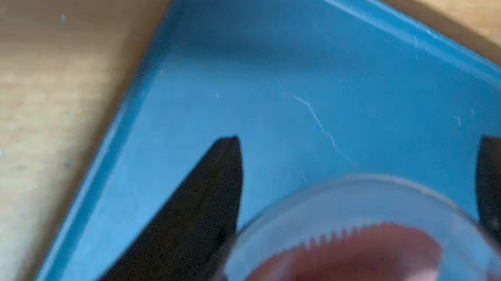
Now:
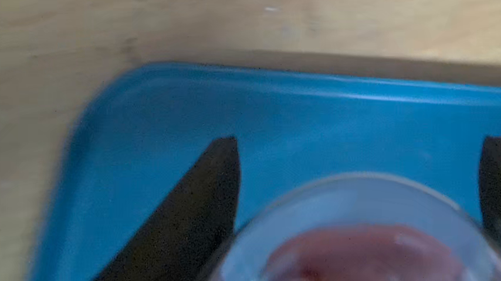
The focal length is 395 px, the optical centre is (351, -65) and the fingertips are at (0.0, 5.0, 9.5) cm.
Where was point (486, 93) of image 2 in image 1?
out of view
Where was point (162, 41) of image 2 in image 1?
out of view
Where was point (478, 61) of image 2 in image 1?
out of view
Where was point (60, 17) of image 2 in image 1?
out of view
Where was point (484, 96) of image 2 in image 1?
out of view
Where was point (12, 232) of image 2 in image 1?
[65, 77]
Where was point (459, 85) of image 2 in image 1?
[496, 67]
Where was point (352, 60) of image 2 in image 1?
[433, 14]
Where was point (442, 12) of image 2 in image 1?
out of view
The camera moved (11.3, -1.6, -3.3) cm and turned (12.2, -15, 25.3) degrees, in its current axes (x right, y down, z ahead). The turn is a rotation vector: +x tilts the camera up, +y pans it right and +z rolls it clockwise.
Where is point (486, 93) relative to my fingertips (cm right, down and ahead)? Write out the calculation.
In image 1: out of view, so can't triangulate
Depth ≈ 21.2 cm
Right of the camera ≈ 7.2 cm
Down from the camera ≈ 7.9 cm
Offset = (right, down, depth) - fingertips = (7.2, 7.9, 21.2) - (0.0, 5.0, 9.5) = (7.2, 2.9, 11.7) cm
Between the fingers? no
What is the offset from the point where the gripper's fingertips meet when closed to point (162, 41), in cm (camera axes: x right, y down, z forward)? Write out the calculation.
In image 1: out of view, so can't triangulate
Depth ≈ 19.8 cm
Right of the camera ≈ -9.5 cm
Down from the camera ≈ 5.0 cm
Offset = (right, down, depth) - fingertips = (-9.5, 5.0, 19.8) - (0.0, 5.0, 9.5) = (-9.5, 0.0, 10.3) cm
Between the fingers? no
